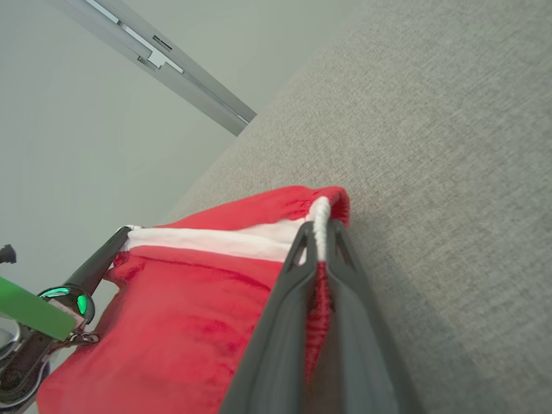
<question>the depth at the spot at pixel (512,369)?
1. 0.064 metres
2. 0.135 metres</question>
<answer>1.</answer>
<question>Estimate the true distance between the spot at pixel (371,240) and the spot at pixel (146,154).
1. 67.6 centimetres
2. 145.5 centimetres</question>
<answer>1.</answer>
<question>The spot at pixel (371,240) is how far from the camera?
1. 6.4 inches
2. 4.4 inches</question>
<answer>2.</answer>
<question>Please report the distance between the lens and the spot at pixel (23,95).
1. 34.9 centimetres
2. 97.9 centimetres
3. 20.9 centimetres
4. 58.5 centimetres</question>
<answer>4.</answer>
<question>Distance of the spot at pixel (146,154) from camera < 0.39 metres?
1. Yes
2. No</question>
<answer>2.</answer>
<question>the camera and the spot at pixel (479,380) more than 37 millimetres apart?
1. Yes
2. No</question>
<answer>1.</answer>
